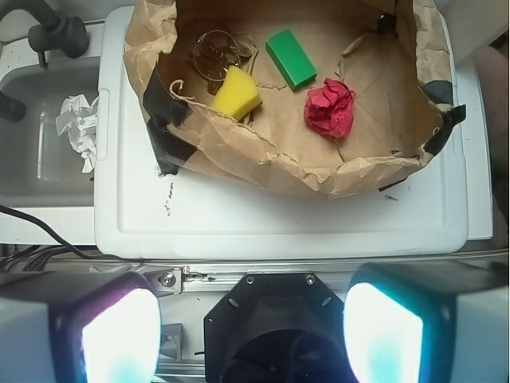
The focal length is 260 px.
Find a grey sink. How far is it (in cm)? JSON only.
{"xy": [31, 136], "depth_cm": 31.6}
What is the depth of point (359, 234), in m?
0.281
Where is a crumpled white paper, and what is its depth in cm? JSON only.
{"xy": [78, 120], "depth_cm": 31.4}
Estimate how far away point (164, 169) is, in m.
0.282
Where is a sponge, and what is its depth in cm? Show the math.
Pixel: (236, 94)
Edge pixels: (221, 86), (259, 104)
Apparent size = sqrt((259 - 221)^2 + (104 - 86)^2) = 42 px
Actual size ≈ 4.1 cm
Depth = focal length * actual size / apparent size = 260 * 4.1 / 42 = 25.4 cm
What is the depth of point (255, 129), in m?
0.289
